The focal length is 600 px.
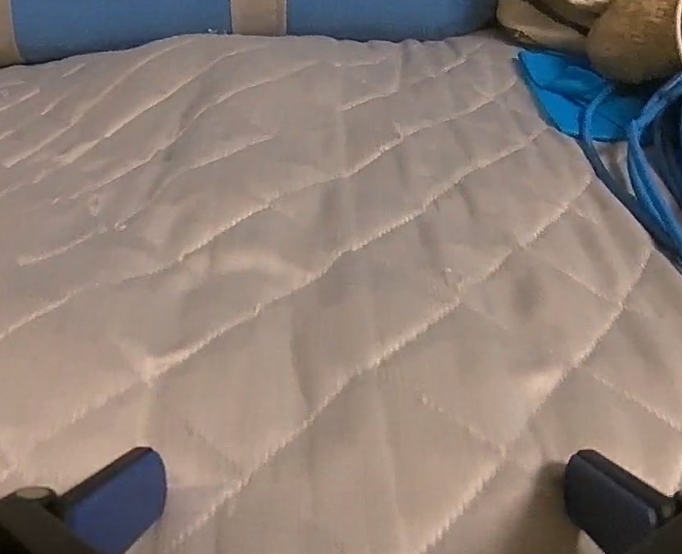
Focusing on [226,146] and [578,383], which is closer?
[578,383]

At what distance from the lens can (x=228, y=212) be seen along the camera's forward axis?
9.30 inches

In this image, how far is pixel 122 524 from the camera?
4.15 inches

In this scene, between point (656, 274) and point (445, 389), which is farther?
point (656, 274)

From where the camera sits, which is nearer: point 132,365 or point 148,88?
point 132,365

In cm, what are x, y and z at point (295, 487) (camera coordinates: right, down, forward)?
(-1.1, 5.1, 14.1)

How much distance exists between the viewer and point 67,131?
0.315 m

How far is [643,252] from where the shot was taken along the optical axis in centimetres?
22.7

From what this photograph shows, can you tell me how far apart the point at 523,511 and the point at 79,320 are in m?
0.145

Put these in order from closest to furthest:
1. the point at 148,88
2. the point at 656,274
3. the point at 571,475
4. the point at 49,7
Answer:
the point at 571,475
the point at 656,274
the point at 148,88
the point at 49,7

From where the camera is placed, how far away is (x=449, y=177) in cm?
26.5

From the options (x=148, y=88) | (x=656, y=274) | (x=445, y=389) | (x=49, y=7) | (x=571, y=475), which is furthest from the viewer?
(x=49, y=7)

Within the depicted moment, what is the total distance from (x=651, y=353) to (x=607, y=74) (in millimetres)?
229

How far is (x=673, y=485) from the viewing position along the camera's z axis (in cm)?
14.0

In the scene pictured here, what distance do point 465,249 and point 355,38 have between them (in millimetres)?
268

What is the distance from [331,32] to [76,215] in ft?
0.855

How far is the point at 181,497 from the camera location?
138 millimetres

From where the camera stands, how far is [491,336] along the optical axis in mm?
185

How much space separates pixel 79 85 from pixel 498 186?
10.76 inches

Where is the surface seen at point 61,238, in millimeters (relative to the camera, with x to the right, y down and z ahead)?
(-111, -16, 226)

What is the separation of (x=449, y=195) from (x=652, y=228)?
0.091 m

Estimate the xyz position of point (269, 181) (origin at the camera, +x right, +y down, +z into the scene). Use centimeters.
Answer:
(-3.0, -4.1, 25.5)

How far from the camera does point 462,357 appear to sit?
178mm
